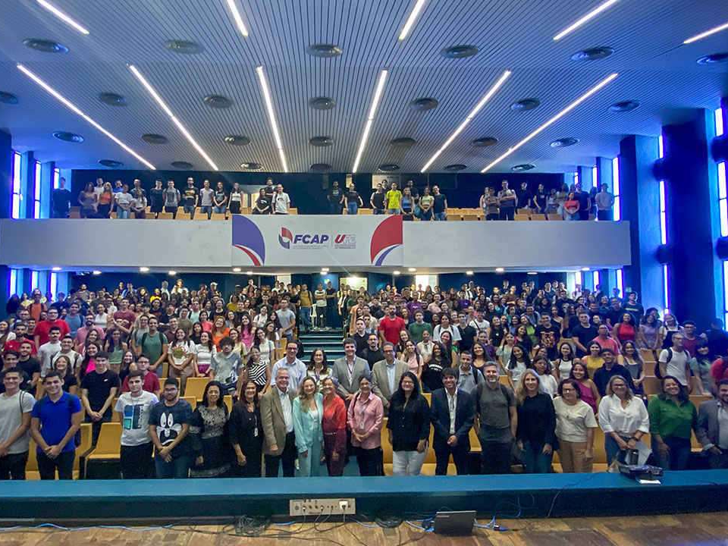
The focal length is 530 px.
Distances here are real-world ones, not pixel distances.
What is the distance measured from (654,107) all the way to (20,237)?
14385 millimetres

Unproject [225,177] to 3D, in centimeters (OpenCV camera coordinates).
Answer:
(-465, -322, 1734)

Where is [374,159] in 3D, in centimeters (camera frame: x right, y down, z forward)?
(28, -339, 1573)

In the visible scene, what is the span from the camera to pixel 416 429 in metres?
4.82

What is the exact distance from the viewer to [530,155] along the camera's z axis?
1547 centimetres

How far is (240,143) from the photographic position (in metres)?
13.8

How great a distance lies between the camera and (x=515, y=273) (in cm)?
1726

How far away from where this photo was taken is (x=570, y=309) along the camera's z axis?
9990 millimetres

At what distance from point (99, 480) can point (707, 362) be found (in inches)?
294

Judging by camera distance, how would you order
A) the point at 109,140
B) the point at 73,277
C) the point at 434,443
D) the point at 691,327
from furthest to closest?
the point at 73,277 → the point at 109,140 → the point at 691,327 → the point at 434,443

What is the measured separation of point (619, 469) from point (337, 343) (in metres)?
7.73

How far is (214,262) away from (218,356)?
6.12 m

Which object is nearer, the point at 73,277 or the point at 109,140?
the point at 109,140

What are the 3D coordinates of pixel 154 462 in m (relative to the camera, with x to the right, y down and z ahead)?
(-1.96, 1.77, 4.79)

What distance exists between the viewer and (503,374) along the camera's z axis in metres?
7.22

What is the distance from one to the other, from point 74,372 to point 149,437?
2.00 metres

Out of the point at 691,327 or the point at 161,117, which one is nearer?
the point at 691,327

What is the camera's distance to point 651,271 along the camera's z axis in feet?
43.1

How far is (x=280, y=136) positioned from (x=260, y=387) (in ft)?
29.4

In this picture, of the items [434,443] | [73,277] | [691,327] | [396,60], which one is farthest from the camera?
[73,277]

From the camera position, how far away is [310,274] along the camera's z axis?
17188 millimetres

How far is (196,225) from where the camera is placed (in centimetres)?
1213

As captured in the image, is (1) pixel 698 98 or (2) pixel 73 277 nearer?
(1) pixel 698 98
